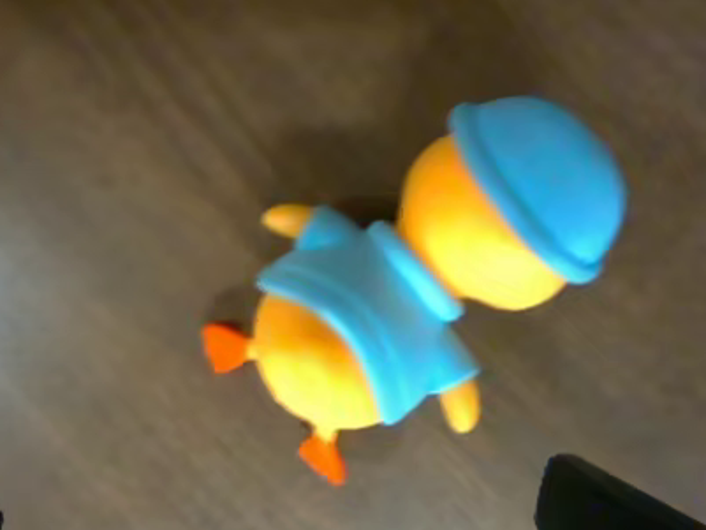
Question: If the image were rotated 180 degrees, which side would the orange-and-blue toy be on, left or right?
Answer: left

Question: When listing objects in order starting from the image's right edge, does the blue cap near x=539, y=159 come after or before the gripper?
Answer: before

